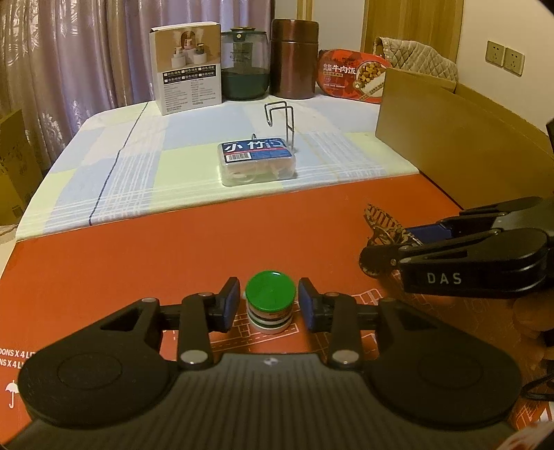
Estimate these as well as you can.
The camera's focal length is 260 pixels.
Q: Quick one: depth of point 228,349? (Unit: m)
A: 0.151 m.
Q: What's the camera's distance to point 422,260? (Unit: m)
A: 0.118 m.
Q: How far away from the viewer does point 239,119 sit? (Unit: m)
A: 0.434 m.
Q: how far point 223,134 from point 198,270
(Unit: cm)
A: 25.6 cm.
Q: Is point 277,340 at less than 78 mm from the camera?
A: No.
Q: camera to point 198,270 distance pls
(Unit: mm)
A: 199 mm.
